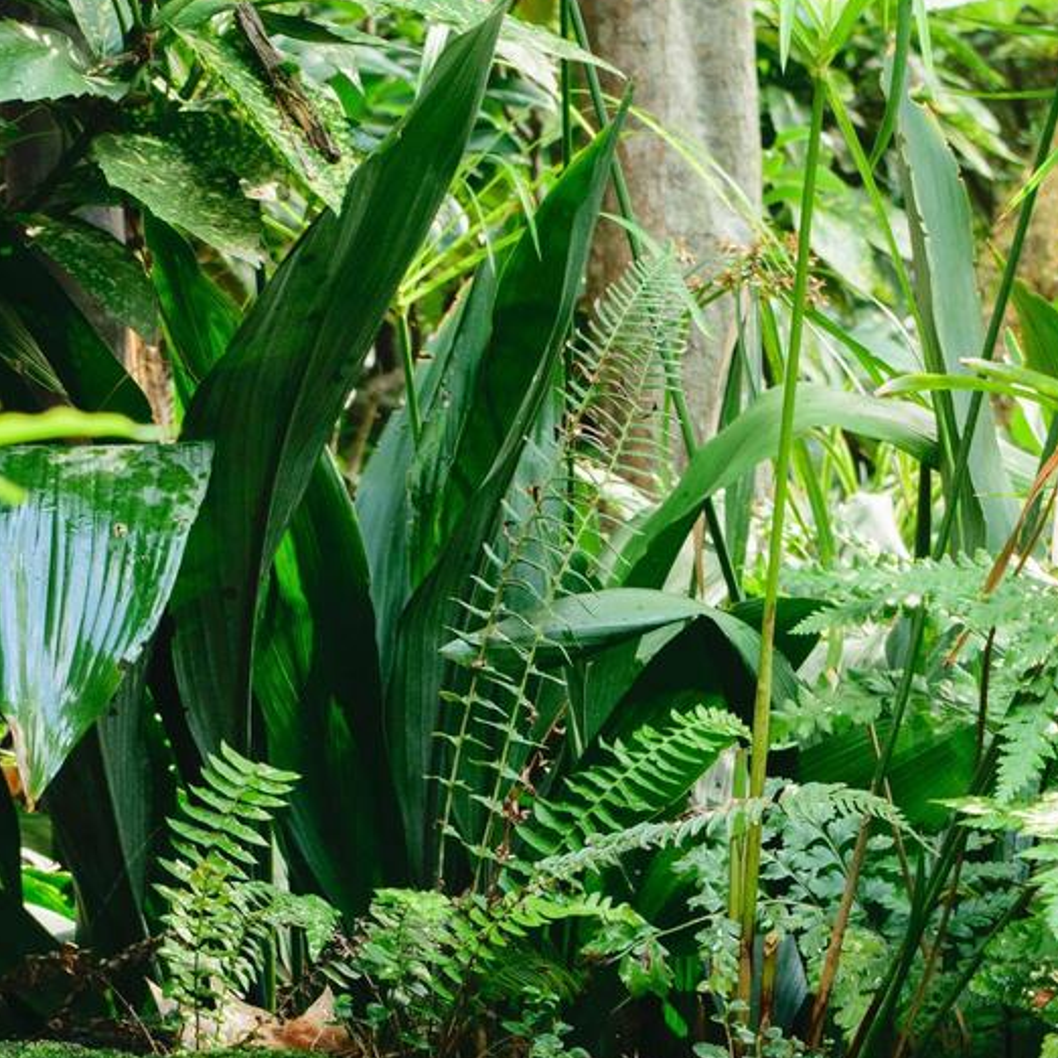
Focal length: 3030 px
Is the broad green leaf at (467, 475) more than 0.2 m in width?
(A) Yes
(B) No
B
